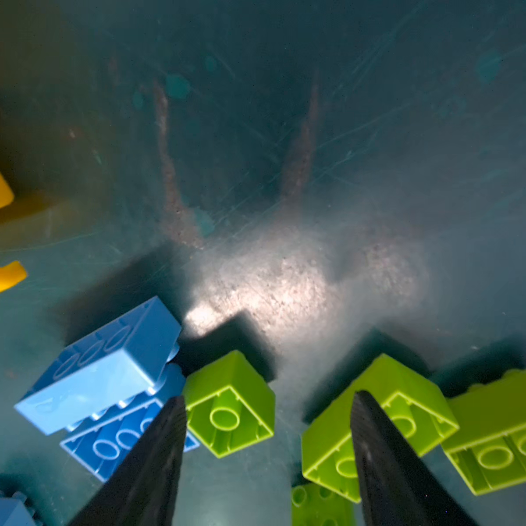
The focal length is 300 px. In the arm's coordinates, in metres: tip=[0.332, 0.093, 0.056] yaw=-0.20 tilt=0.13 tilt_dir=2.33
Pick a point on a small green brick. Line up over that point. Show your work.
Small green brick: at (229, 406)
Going straight down, the gripper lands at: (263, 323)
Gap right in the picture ≈ -0.013 m
Gap up in the picture ≈ -0.024 m
Picture right, in the arm's axes = (cos(yaw), sin(yaw)) = (cos(-0.20), sin(-0.20)) = (0.980, -0.199)
Picture up, in the arm's axes = (-sin(yaw), cos(yaw)) = (0.199, 0.980)
Move = gap right × picture right + gap up × picture up = -0.013 × (0.980, -0.199) + (-0.024) × (0.199, 0.980) = (-0.018, -0.021) m
New position = tip + move = (0.332, 0.093) + (-0.018, -0.021) = (0.314, 0.072) m
Length of the move = √((-0.018)² + (-0.021)²) = 0.028 m
Lined up before the move (within 0.02 m)? 0.028 ≥ 0.02, so no
